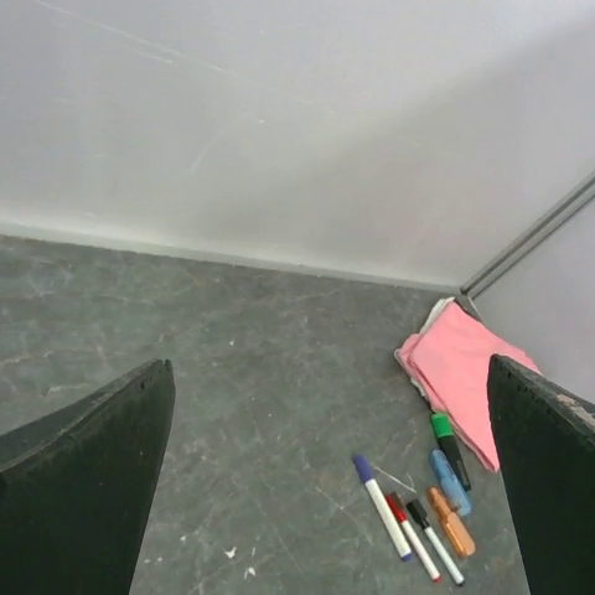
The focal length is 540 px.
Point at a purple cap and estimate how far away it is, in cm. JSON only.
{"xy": [361, 464], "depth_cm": 62.3}
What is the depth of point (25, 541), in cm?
7.6
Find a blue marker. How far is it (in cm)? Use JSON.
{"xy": [445, 476], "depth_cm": 67.3}
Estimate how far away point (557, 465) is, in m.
0.100
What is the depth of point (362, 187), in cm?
72.5
